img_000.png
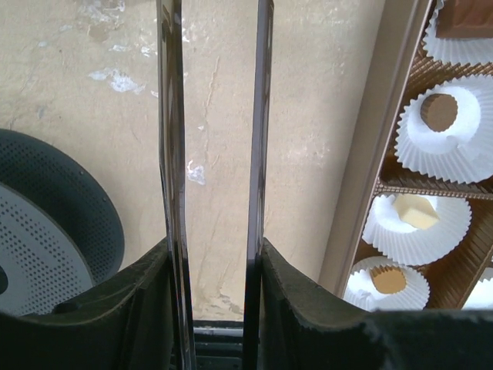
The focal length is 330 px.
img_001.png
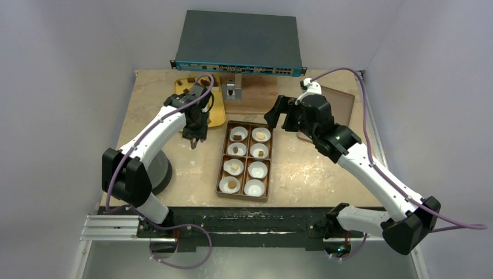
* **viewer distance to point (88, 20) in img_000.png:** 8.8 in
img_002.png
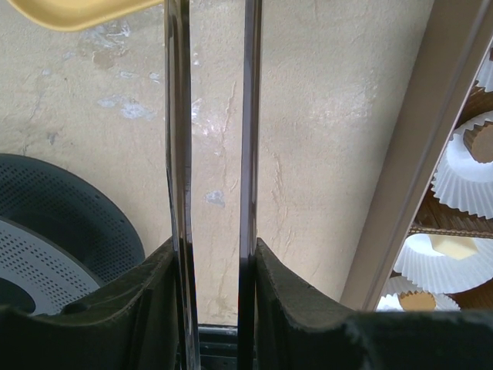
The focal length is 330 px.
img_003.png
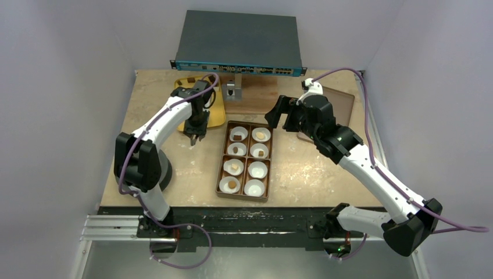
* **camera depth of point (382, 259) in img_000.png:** 11.0 in
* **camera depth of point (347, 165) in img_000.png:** 10.3 in
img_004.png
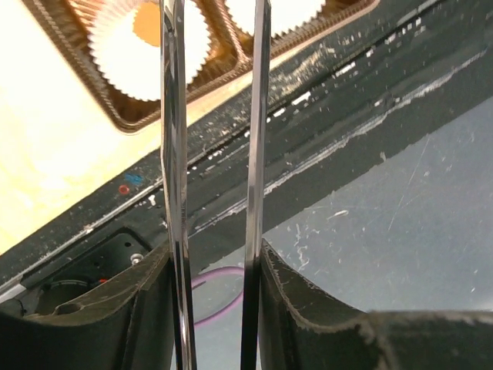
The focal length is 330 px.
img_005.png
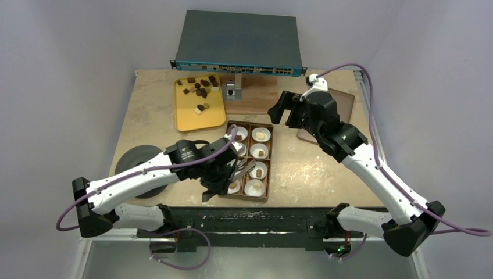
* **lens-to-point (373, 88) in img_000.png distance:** 8.6 in
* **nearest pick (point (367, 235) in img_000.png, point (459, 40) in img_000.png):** Point (459, 40) in img_000.png
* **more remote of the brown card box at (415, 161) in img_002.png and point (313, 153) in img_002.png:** Point (313, 153) in img_002.png
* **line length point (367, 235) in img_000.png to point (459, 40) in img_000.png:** 5.7 in
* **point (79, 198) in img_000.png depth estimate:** 11.4 in
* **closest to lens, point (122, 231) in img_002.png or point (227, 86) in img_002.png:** Point (227, 86) in img_002.png
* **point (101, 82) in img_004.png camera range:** 8.7 in
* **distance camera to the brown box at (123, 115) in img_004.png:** 8.9 in
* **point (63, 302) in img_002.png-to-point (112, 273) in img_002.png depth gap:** 2.9 in
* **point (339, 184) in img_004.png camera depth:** 13.9 in
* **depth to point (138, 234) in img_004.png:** 13.2 in
